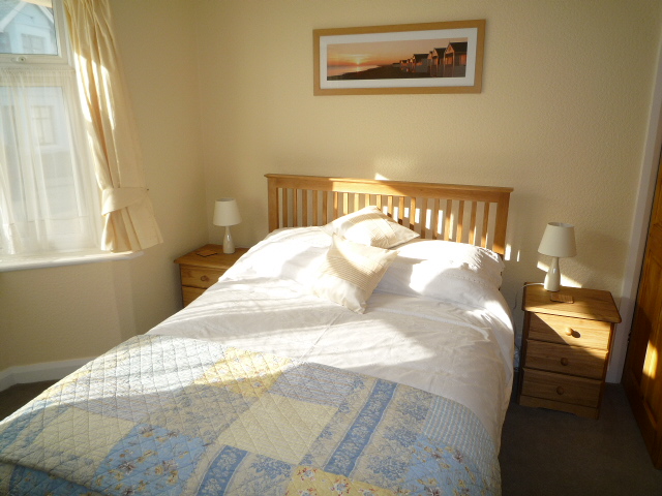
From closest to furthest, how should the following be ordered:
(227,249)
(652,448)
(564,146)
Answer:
(652,448) < (564,146) < (227,249)

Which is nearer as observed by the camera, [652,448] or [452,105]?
[652,448]

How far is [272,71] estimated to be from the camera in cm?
331

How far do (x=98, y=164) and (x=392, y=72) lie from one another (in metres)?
1.82

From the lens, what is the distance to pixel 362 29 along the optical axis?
301 cm

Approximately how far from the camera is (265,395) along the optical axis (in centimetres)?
169

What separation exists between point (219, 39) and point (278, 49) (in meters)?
0.45

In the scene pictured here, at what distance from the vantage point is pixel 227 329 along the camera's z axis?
2215 mm

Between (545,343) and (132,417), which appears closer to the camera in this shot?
(132,417)

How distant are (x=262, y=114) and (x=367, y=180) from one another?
3.01 ft

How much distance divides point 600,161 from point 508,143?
0.51 meters

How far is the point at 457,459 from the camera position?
1.43m

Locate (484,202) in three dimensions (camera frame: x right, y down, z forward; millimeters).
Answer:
(926, -277, 2926)

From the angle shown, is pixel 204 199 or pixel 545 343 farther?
pixel 204 199

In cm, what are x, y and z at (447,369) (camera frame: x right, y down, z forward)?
(45, 47, 186)

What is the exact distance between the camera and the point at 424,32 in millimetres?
2902

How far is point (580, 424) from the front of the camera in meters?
2.62

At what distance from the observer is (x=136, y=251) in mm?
2969

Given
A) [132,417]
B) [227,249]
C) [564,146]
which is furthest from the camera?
[227,249]

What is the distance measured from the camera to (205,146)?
361 centimetres

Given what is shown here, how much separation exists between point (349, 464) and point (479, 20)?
8.22 feet

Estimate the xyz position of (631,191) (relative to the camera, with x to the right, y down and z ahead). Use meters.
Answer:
(1.70, -0.32, 2.75)

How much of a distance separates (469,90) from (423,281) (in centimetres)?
123
